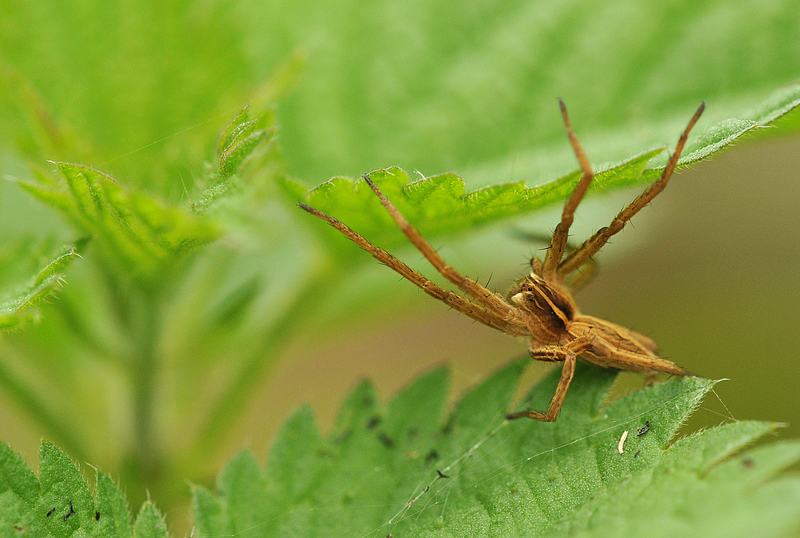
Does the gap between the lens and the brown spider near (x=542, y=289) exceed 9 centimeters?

No.

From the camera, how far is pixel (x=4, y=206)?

8.2 centimeters.

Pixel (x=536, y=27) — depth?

7.4 centimeters.

